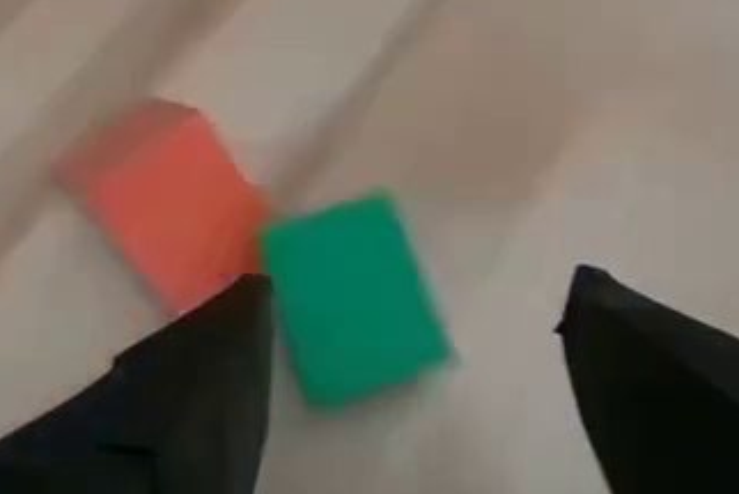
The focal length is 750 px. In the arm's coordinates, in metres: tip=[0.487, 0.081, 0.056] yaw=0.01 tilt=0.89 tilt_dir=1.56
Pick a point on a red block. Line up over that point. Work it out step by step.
Red block: pixel (164, 196)
Where the gripper would land: (399, 374)
Gap right in the picture ~ -0.048 m
Gap up in the picture ~ 0.034 m
Picture right, in the arm's axes = (cos(yaw), sin(yaw)) = (cos(0.01), sin(0.01)) = (1.000, 0.010)
Picture up, in the arm's axes = (-sin(yaw), cos(yaw)) = (-0.010, 1.000)
Move = gap right * picture right + gap up * picture up = -0.048 * (1.000, 0.010) + 0.034 * (-0.010, 1.000) = (-0.048, 0.034) m
Goal = tip + move = (0.487, 0.081) + (-0.048, 0.034) = (0.439, 0.115) m
Distance to move = sqrt((-0.048)**2 + 0.034**2) = 0.059 m
Lined up already (within 0.02 m)? 0.059 >= 0.02, so no
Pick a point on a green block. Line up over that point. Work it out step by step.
Green block: pixel (349, 304)
Where the gripper would land: (399, 374)
Gap right in the picture ~ -0.009 m
Gap up in the picture ~ 0.014 m
Picture right, in the arm's axes = (cos(yaw), sin(yaw)) = (cos(0.01), sin(0.01)) = (1.000, 0.010)
Picture up, in the arm's axes = (-sin(yaw), cos(yaw)) = (-0.010, 1.000)
Move = gap right * picture right + gap up * picture up = -0.009 * (1.000, 0.010) + 0.014 * (-0.010, 1.000) = (-0.009, 0.014) m
Goal = tip + move = (0.487, 0.081) + (-0.009, 0.014) = (0.478, 0.095) m
Distance to move = sqrt((-0.009)**2 + 0.014**2) = 0.017 m
Lined up already (within 0.02 m)? 0.017 < 0.02, so yes
